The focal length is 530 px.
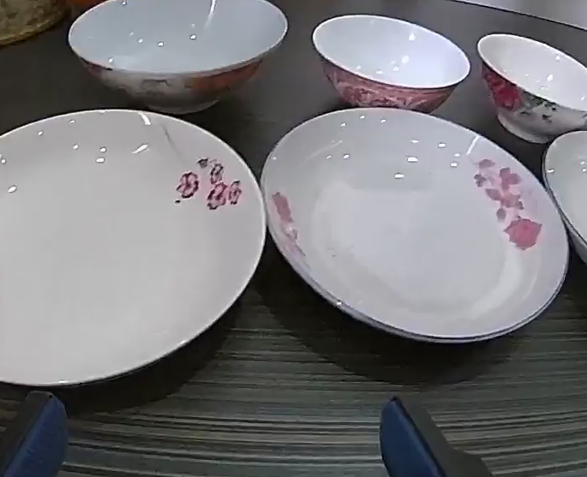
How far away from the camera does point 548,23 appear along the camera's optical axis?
0.629 m

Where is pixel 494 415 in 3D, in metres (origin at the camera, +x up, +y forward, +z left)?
(-0.076, 0.210, -0.090)

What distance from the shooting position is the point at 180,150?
0.894 ft

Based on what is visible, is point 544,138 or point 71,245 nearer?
point 71,245

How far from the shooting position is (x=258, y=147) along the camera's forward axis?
0.330m

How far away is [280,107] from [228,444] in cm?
24.9

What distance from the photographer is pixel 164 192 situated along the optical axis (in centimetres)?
26.9

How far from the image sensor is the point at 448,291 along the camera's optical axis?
251mm

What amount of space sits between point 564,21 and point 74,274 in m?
0.899

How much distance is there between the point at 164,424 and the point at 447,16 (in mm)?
560

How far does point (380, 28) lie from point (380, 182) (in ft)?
0.543

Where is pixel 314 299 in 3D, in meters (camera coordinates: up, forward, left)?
(-0.028, 0.246, -0.010)

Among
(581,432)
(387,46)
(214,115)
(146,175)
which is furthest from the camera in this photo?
(387,46)

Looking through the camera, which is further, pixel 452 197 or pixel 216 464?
pixel 452 197

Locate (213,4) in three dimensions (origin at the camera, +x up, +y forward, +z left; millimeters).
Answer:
(187, 386, 59)

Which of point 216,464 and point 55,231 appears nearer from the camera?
point 216,464

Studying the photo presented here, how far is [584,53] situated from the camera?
569 millimetres

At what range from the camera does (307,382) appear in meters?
0.214

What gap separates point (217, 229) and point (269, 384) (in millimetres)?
81

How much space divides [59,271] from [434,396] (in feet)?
0.599

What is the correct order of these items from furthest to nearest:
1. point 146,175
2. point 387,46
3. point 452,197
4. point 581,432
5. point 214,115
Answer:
point 387,46, point 214,115, point 452,197, point 146,175, point 581,432

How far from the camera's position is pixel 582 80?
0.373 meters

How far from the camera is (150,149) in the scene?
0.277m
